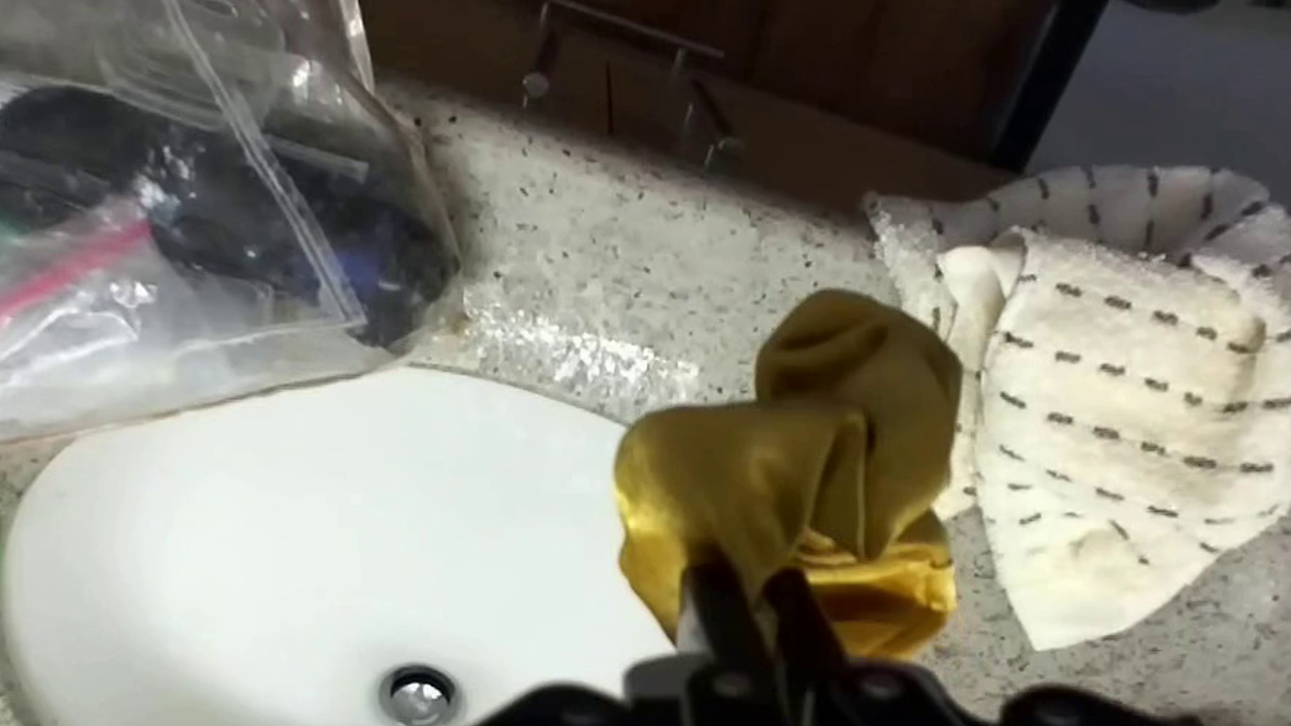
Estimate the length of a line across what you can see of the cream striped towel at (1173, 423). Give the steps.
Actual span ~ 16.0 cm
Edges: (1107, 166), (1210, 565)
Apparent span = sqrt((1210 - 1107)**2 + (565 - 166)**2) = 412 px
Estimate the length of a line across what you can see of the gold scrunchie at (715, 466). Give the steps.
Actual span ~ 5.1 cm
Edges: (615, 469), (949, 476)
Apparent span = sqrt((949 - 615)**2 + (476 - 469)**2) = 334 px
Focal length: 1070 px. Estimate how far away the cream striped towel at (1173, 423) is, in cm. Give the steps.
Distance = focal length * actual span / apparent span = 1070 * 16.0 / 412 = 41.6 cm
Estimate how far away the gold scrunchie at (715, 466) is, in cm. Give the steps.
Distance = focal length * actual span / apparent span = 1070 * 5.1 / 334 = 16.3 cm
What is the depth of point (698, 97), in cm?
105.7
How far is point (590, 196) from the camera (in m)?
0.396
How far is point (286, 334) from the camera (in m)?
0.352
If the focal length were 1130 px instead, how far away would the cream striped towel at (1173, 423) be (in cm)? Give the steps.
Distance = focal length * actual span / apparent span = 1130 * 16.0 / 412 = 43.9 cm
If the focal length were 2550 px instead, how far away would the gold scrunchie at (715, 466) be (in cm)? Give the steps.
Distance = focal length * actual span / apparent span = 2550 * 5.1 / 334 = 38.9 cm
